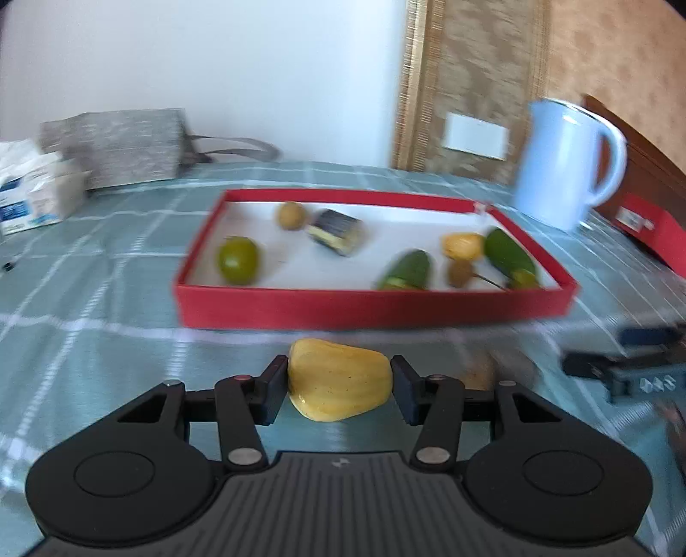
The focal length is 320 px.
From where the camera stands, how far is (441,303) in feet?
0.65

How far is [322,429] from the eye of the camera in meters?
0.14

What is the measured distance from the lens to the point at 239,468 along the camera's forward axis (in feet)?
0.18

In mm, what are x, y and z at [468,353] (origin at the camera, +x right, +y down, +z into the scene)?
(86, 46, 199)

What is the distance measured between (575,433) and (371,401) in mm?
91

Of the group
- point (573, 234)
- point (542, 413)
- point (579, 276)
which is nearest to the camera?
point (542, 413)

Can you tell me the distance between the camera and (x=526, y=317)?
226 mm

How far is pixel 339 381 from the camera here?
13.2 centimetres

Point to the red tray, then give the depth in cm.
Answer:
[369, 305], 19.2 cm

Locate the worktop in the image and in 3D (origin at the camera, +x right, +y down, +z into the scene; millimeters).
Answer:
[86,291], at (-208, 6, 203)

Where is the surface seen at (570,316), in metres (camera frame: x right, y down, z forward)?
(0.219, 0.030, 0.247)

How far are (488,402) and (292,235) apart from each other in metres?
0.25

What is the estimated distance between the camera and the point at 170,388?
87mm

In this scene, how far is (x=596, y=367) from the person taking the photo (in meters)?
0.15

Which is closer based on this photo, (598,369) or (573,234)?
(598,369)

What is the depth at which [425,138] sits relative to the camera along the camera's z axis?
0.67 meters

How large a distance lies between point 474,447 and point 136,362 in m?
0.19

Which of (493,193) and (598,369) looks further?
(493,193)

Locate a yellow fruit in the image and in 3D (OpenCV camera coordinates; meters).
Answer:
(340,378), at (0.000, 0.040, 0.133)

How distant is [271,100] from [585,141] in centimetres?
67.7
